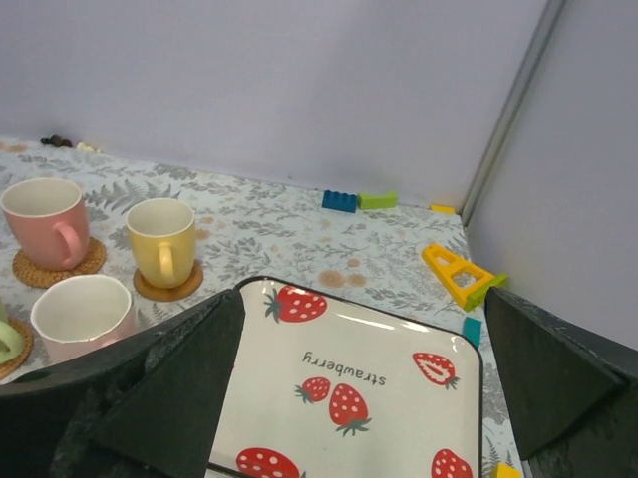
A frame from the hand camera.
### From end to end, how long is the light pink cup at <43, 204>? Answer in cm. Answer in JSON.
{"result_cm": 11.9}

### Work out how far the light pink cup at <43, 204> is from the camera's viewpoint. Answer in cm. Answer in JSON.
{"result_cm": 54.9}

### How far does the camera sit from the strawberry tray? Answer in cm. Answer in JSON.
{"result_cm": 51.9}

